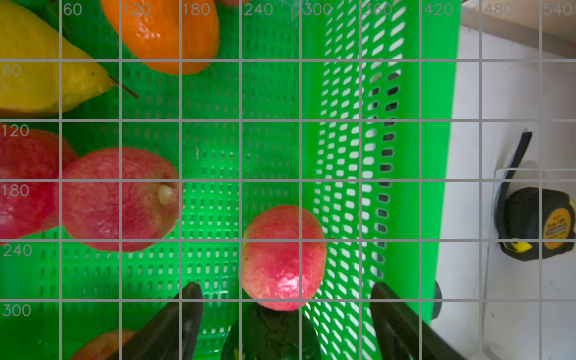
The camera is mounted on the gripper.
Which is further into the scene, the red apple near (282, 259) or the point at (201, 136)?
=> The point at (201, 136) is the farther one.
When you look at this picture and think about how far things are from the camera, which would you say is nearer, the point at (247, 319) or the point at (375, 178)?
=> The closer one is the point at (375, 178).
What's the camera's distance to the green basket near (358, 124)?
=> About 12.0 centimeters.
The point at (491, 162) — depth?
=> I'd say 22.8 centimeters.
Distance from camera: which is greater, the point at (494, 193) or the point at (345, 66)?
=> The point at (494, 193) lies farther out.
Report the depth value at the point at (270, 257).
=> Close to 11.7 centimeters.
